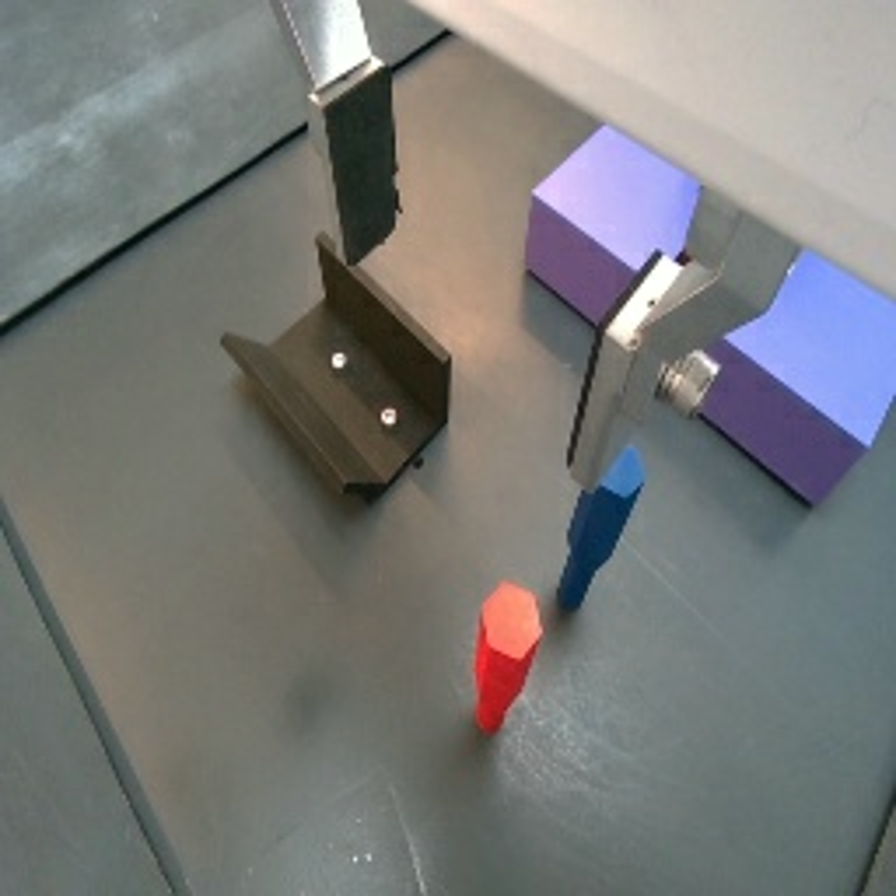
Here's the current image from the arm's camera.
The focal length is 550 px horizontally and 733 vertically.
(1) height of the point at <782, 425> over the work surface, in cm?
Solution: 3 cm
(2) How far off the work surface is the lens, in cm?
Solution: 29 cm
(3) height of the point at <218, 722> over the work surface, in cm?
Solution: 0 cm
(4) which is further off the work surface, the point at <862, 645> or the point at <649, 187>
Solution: the point at <649, 187>
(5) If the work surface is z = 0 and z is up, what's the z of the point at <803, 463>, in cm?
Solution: 2 cm
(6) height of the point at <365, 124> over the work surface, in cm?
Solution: 21 cm
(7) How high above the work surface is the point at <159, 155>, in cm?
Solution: 3 cm
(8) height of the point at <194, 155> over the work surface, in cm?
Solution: 2 cm
